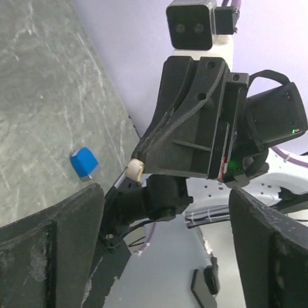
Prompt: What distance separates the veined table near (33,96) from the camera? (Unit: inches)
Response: 17 in.

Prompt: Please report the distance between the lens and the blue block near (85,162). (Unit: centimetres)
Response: 48 cm.

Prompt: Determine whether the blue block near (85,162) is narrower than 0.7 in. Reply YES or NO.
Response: NO.

